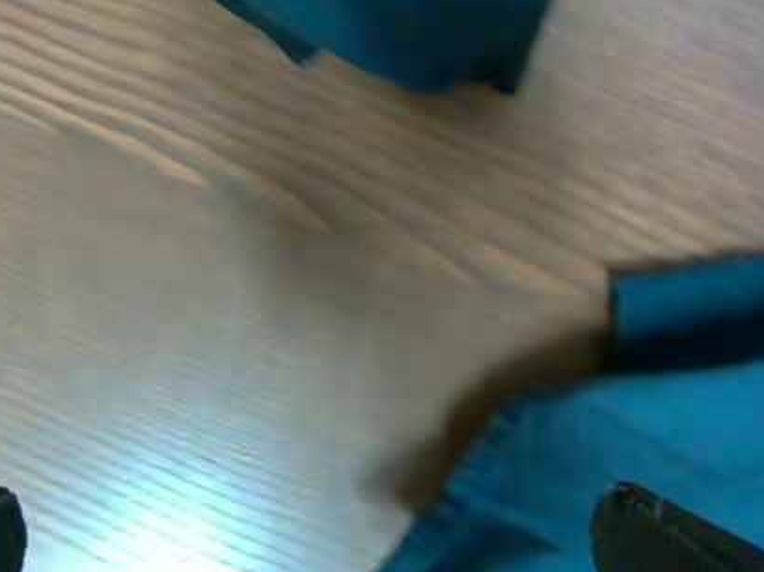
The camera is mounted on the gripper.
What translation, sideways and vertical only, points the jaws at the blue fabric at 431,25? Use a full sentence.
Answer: Centering the claw on the blue fabric at 431,25 means moving it 1.8 inches right and 2.6 inches up.
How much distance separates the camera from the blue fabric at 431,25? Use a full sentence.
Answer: The estimated depth of the blue fabric at 431,25 from the camera is 8.8 inches.
